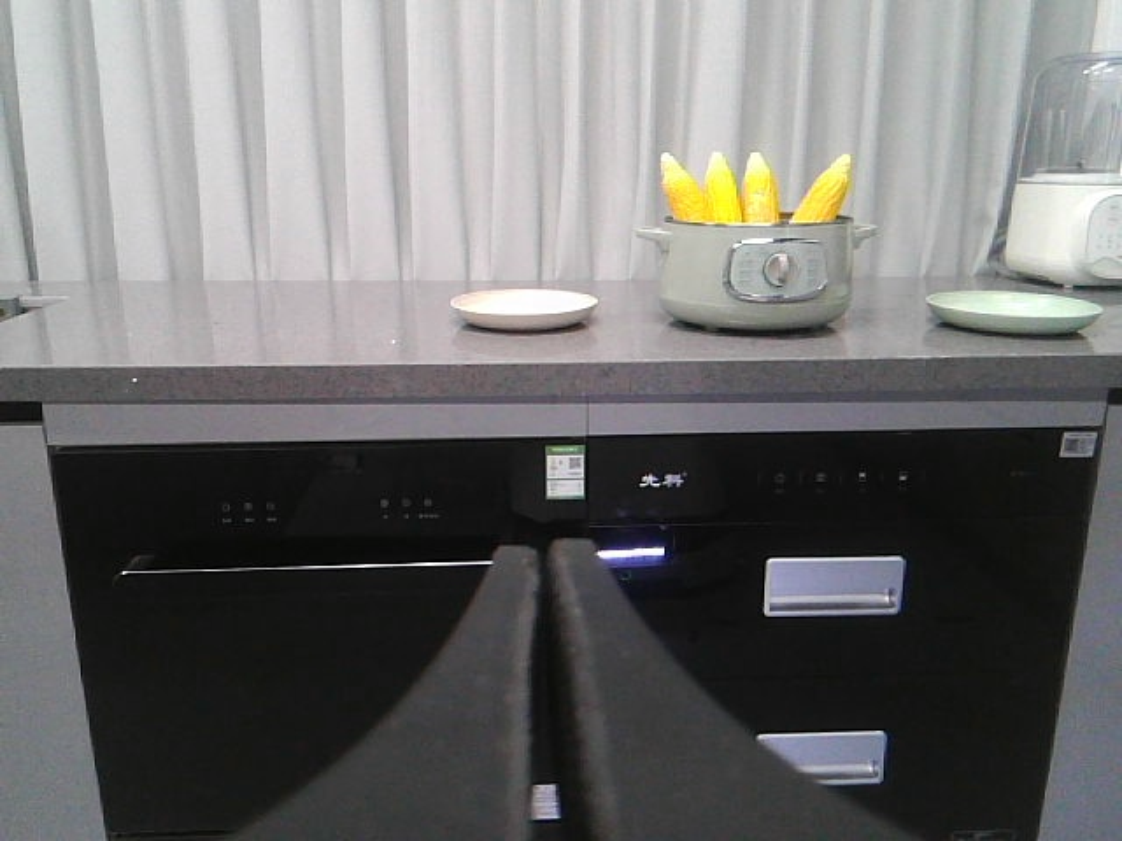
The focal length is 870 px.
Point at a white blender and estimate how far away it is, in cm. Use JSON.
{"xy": [1065, 211], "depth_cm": 135.9}
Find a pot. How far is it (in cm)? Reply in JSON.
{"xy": [781, 275], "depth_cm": 99.5}
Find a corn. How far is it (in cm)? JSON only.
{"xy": [819, 205], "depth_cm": 110.0}
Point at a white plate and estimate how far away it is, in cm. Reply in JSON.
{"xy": [523, 316], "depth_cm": 105.1}
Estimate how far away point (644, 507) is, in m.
0.987
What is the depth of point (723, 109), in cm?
145.9
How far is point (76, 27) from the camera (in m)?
1.419
